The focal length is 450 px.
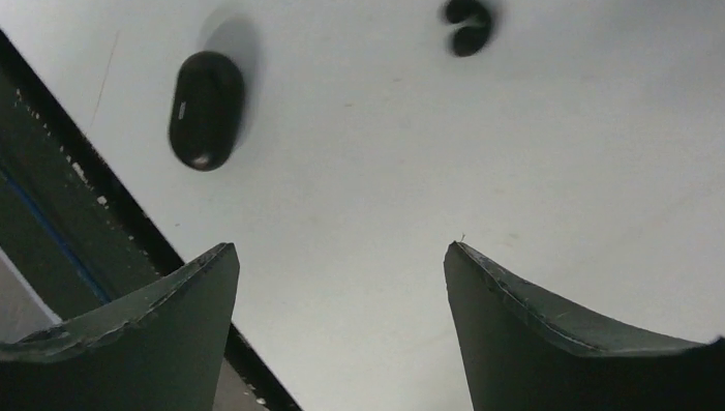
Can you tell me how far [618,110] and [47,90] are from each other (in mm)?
343

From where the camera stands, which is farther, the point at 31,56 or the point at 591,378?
the point at 31,56

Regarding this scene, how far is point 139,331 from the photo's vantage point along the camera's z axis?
0.076m

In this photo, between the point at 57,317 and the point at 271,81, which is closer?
the point at 271,81

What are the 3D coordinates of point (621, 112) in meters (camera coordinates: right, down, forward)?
(0.114, -0.041, 0.200)

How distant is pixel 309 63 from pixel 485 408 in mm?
183

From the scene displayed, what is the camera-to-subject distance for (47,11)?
0.879 ft

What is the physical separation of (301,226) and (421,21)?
5.09 inches

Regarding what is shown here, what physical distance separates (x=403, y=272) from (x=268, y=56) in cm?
14.0

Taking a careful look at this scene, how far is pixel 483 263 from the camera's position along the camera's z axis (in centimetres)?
12.2

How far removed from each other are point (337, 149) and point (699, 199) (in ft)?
0.558

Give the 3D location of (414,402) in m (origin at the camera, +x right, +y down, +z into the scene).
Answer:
(0.032, 0.122, 0.278)

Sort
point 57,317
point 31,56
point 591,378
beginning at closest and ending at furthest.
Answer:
1. point 591,378
2. point 31,56
3. point 57,317

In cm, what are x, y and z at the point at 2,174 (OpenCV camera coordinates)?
(-26.9, -2.3, 31.6)

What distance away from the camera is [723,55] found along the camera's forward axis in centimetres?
18.4

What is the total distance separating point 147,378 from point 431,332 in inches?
7.92

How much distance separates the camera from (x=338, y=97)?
0.766ft

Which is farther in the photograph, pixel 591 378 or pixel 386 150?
pixel 386 150

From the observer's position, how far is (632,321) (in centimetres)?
22.6

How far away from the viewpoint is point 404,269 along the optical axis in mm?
252

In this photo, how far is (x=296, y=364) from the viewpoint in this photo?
29.6 cm

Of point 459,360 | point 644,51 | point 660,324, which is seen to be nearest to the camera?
point 644,51

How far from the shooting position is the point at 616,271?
0.724 ft
